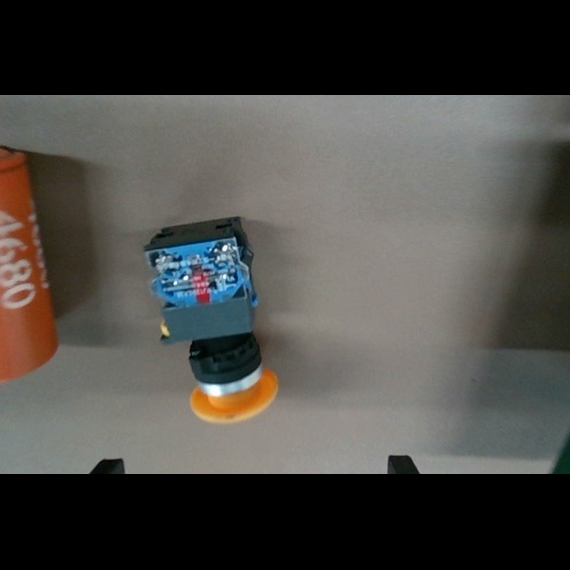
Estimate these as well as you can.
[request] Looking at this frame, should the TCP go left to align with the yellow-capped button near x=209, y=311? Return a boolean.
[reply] true
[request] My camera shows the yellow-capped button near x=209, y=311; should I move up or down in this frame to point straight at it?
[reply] up
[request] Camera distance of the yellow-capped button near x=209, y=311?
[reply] 0.166 m
